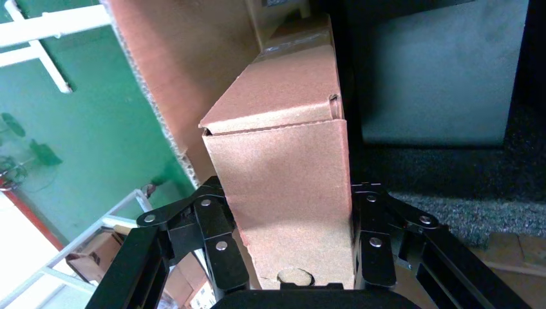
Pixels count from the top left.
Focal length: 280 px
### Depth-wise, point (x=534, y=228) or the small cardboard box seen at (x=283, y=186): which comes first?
the small cardboard box seen at (x=283, y=186)

